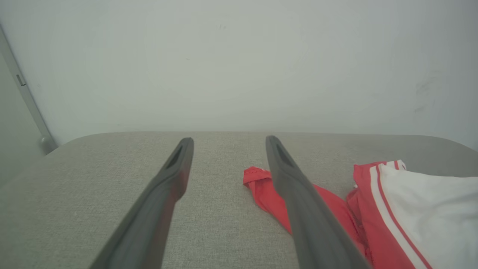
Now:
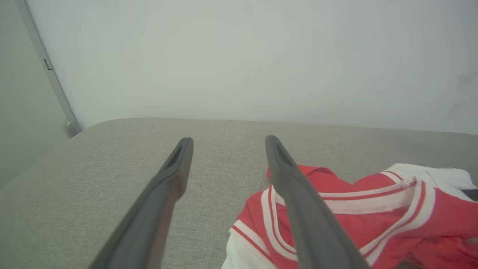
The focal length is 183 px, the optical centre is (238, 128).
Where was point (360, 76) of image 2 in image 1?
[329, 86]
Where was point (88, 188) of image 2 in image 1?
[62, 207]
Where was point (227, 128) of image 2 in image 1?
[204, 140]
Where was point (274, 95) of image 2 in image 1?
[251, 106]
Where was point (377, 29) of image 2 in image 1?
[342, 43]
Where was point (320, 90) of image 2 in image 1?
[294, 100]
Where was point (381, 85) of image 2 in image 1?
[349, 93]
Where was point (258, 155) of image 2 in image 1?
[233, 165]
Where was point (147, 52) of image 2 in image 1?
[124, 66]
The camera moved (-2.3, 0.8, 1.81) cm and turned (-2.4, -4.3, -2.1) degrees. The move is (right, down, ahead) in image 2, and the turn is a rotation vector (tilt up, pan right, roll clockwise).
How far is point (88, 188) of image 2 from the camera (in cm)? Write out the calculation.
In image 1: (62, 207)
Lens distortion: too large to triangulate
Estimated depth ≈ 26.0 cm
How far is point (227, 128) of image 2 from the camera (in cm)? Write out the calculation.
In image 1: (204, 140)
Lens distortion: small
With the camera's turn undone = (204, 140) rotated by (2.4, 4.3, 2.1) degrees = (218, 131)
Parallax in x = 218 - 227 = -9 px, too small to triangulate
Estimated depth ≈ 41.5 cm
